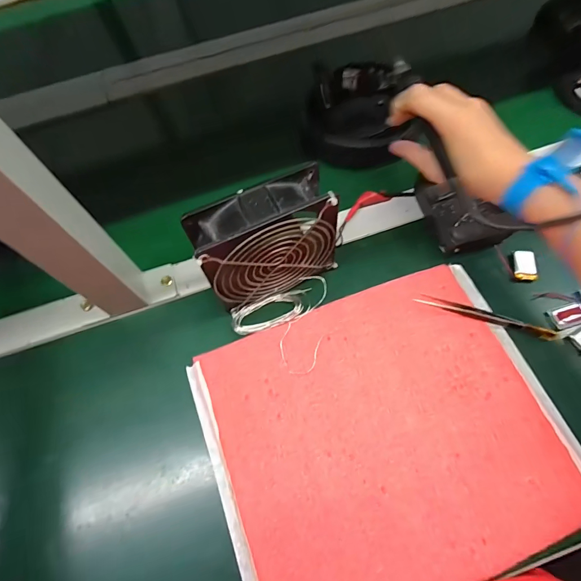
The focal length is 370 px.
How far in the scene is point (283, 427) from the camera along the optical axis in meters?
0.320

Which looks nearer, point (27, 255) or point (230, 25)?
point (27, 255)

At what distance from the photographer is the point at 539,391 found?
1.053ft

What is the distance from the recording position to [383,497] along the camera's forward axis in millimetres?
295

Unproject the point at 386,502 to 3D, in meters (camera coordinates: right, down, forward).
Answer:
(0.073, 0.161, 0.294)

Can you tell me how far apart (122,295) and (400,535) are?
0.301m

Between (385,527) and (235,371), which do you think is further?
(235,371)

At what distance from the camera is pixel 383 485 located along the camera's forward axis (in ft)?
0.978

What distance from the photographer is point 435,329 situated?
34.4cm

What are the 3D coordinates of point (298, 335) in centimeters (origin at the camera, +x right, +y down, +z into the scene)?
(0.7, 4.1, 34.9)

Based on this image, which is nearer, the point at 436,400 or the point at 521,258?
the point at 436,400

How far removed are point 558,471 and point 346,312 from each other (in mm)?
200

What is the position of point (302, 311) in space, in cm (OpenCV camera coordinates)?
(1.1, 1.9, 36.0)

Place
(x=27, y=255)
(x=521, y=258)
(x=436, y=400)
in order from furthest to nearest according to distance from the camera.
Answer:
1. (x=521, y=258)
2. (x=436, y=400)
3. (x=27, y=255)

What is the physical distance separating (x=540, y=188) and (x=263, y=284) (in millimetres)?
236

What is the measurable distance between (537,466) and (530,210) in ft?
0.648

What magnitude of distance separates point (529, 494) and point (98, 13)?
1018 mm

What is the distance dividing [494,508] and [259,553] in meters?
0.177

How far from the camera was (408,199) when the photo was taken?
1.350ft

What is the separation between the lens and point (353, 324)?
0.349 meters

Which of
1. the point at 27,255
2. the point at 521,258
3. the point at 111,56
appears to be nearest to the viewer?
the point at 27,255

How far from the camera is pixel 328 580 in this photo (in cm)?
27.7

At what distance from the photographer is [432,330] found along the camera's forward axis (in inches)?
13.55
